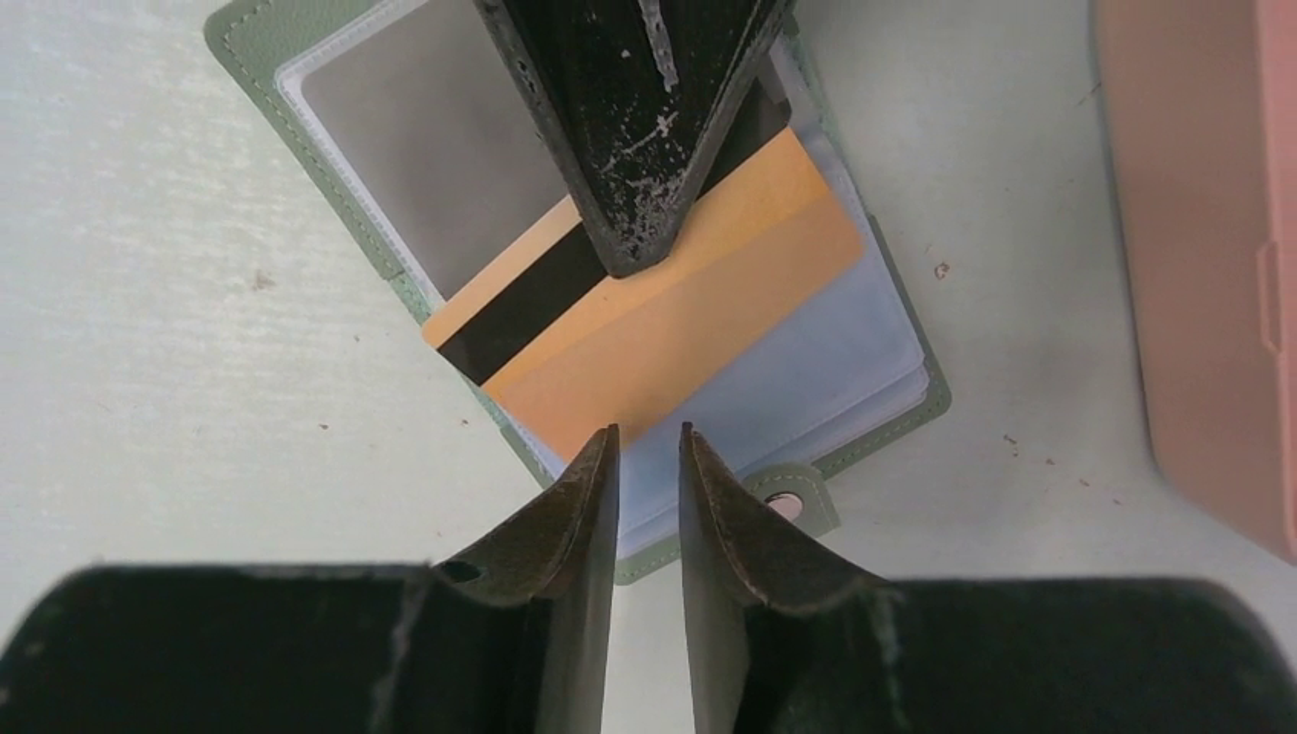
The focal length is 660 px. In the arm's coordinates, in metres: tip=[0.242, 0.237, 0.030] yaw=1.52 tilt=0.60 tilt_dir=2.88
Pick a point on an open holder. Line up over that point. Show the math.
Open holder: at (826, 384)
Going straight down, the gripper lands at: (643, 430)
Offset right in the image ≈ 0.045 m
Offset up in the image ≈ 0.010 m
Image right, in the arm's axes = (cos(yaw), sin(yaw)) = (cos(1.52), sin(1.52)) = (0.051, 0.999)
Image up, in the arm's axes = (-sin(yaw), cos(yaw)) = (-0.999, 0.051)
Move = offset right × image right + offset up × image up = 0.045 × (0.051, 0.999) + 0.010 × (-0.999, 0.051) = (-0.008, 0.045) m
Goal = tip + move = (0.242, 0.237) + (-0.008, 0.045) = (0.234, 0.282) m
Distance to move = √((-0.008)² + 0.045²) = 0.046 m
Lined up before the move (within 0.02 m)? 0.046 ≥ 0.02, so no
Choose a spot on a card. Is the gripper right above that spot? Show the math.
Card: at (690, 329)
Going straight down, the gripper lands at: (643, 430)
Offset right in the image ≈ 0.011 m
Offset up in the image ≈ 0.026 m
Image right, in the arm's axes = (cos(yaw), sin(yaw)) = (cos(1.52), sin(1.52)) = (0.051, 0.999)
Image up, in the arm's axes = (-sin(yaw), cos(yaw)) = (-0.999, 0.051)
Move = offset right × image right + offset up × image up = 0.011 × (0.051, 0.999) + 0.026 × (-0.999, 0.051) = (-0.025, 0.012) m
Goal = tip + move = (0.242, 0.237) + (-0.025, 0.012) = (0.217, 0.249) m
Distance to move = √((-0.025)² + 0.012²) = 0.028 m
Lined up (within 0.02 m)? 0.028 ≥ 0.02, so no
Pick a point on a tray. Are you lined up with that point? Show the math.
Tray: at (1210, 230)
Going straight down, the gripper lands at: (643, 430)
Offset right in the image ≈ 0.119 m
Offset up in the image ≈ 0.048 m
Image right, in the arm's axes = (cos(yaw), sin(yaw)) = (cos(1.52), sin(1.52)) = (0.051, 0.999)
Image up, in the arm's axes = (-sin(yaw), cos(yaw)) = (-0.999, 0.051)
Move = offset right × image right + offset up × image up = 0.119 × (0.051, 0.999) + 0.048 × (-0.999, 0.051) = (-0.042, 0.121) m
Goal = tip + move = (0.242, 0.237) + (-0.042, 0.121) = (0.200, 0.358) m
Distance to move = √((-0.042)² + 0.121²) = 0.128 m
Lined up (within 0.02 m)? 0.128 ≥ 0.02, so no
